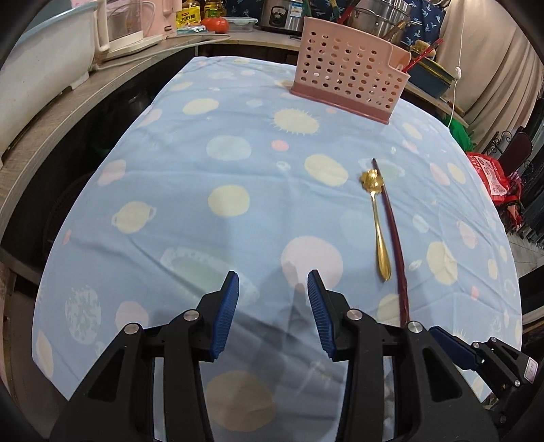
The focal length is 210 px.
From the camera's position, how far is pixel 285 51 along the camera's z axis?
521mm

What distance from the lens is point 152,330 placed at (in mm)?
70

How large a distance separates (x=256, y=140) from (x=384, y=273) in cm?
18.6

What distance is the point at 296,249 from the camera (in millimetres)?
156

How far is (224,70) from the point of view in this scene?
0.353 metres

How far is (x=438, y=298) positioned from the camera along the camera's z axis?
14.3 centimetres

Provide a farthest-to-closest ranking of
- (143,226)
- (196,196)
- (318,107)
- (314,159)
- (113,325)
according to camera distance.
(318,107) → (314,159) → (196,196) → (143,226) → (113,325)

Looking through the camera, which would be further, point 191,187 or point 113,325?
point 191,187

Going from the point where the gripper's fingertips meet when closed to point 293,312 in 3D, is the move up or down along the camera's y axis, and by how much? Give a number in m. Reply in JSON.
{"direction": "down", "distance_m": 0.027}

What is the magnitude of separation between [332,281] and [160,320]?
0.126 metres

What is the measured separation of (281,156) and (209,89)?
8.25 inches

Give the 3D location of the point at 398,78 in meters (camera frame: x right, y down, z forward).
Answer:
(0.202, -0.229, 0.232)

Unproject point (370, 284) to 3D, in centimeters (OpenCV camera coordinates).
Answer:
(7.8, 5.0, 14.7)

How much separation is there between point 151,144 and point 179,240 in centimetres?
13.7

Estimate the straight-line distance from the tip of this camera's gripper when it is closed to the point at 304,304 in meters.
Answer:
0.032

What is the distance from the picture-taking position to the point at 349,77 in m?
0.254

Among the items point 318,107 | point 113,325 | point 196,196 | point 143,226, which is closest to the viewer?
point 113,325

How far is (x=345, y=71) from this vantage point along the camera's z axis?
0.249 metres

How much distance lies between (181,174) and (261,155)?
0.083 m

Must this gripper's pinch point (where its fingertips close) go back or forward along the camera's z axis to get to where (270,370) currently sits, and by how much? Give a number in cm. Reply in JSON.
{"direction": "back", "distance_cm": 2.3}

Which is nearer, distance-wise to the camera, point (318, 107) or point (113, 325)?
point (113, 325)

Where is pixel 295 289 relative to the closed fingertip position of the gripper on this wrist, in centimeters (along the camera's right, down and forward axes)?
(1.7, 1.3, 0.9)

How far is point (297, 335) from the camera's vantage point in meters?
0.122

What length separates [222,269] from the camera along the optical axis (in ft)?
0.463

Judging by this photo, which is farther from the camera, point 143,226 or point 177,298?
point 143,226

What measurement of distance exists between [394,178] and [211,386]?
0.892 feet

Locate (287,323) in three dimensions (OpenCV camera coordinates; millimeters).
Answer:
(10, 68, 126)
